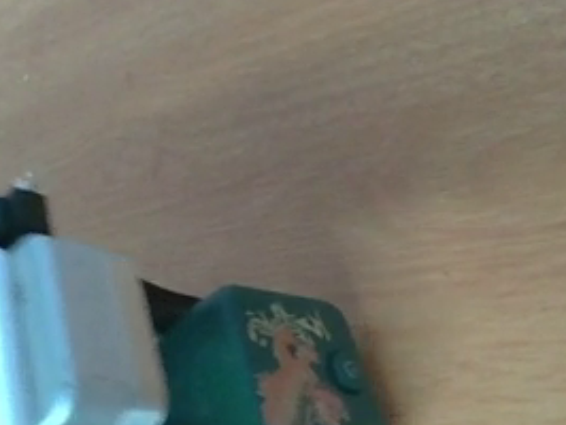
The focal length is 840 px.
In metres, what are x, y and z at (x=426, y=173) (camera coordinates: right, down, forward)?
(0.048, -0.013, 0.279)

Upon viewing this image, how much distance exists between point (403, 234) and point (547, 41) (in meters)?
0.077

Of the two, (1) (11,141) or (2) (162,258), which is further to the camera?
(1) (11,141)

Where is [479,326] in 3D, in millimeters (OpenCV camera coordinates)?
(61, 35, 254)

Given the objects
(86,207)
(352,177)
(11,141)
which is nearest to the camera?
(352,177)

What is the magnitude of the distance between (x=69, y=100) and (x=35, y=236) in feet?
0.960

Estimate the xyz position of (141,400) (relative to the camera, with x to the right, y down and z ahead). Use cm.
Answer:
(-2.8, 3.7, 16.4)

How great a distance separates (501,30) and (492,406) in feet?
0.393

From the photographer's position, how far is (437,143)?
27.9 centimetres

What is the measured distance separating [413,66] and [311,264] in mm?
79

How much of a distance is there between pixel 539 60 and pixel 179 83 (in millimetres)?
178

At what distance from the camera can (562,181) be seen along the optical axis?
24.5 cm

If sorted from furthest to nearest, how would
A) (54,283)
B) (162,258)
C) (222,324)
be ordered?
1. (162,258)
2. (222,324)
3. (54,283)

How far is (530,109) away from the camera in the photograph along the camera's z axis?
0.257 m

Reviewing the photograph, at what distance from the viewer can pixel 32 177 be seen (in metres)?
0.459

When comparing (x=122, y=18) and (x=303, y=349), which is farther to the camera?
(x=122, y=18)

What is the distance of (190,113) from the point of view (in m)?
0.374

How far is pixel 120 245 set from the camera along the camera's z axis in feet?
1.281

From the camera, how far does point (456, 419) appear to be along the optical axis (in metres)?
0.252

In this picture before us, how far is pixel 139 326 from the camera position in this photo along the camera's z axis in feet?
0.567

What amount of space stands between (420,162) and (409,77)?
32 millimetres

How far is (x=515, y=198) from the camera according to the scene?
0.834ft

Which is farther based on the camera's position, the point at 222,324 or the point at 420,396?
the point at 420,396
